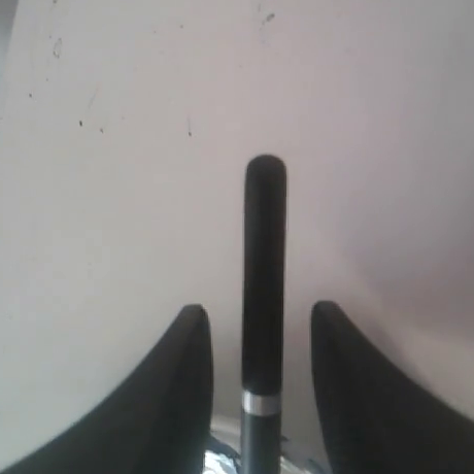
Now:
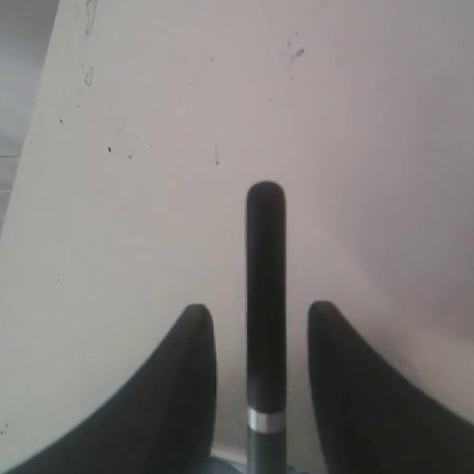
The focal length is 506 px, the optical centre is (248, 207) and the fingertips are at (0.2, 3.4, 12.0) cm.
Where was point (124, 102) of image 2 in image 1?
[94, 73]
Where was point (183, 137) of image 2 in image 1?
[157, 110]
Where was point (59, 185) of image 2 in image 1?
[30, 165]
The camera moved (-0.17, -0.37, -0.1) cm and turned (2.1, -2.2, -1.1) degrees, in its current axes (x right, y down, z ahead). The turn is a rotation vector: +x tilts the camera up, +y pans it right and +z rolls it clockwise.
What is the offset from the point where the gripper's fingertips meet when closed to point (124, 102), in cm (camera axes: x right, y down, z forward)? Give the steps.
Match in image 1: (94, 73)
Lens distortion: small, but the point shifts too little to triangulate reliably
Depth by eye ≈ 21.9 cm
Right of the camera = (x - centre x) × depth / focal length = (124 - 248) × 21.9 / 506 = -5.4 cm
Down from the camera = (y - centre y) × depth / focal length = (102 - 207) × 21.9 / 506 = -4.5 cm
From the fingertips = (right, down, depth) - fingertips = (-5.4, -4.5, 21.9) - (0.2, 3.4, 12.0) = (-5.6, -7.9, 9.9) cm
Would the fingertips close on that exact spot? no
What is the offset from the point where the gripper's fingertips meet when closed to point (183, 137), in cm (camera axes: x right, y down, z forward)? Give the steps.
Match in image 1: (157, 110)
Lens distortion: small
Without the rotation = (157, 110) rotated by (-2.1, 2.2, 1.1) degrees = (179, 128)
Shift in y = 128 - 137 = -9 px, too small to triangulate
Depth by eye ≈ 19.1 cm
Right of the camera = (x - centre x) × depth / focal length = (183 - 248) × 19.1 / 506 = -2.5 cm
Down from the camera = (y - centre y) × depth / focal length = (137 - 207) × 19.1 / 506 = -2.6 cm
From the fingertips = (right, down, depth) - fingertips = (-2.5, -2.6, 19.1) - (0.2, 3.4, 12.0) = (-2.7, -6.0, 7.1) cm
Would the fingertips close on that exact spot? no
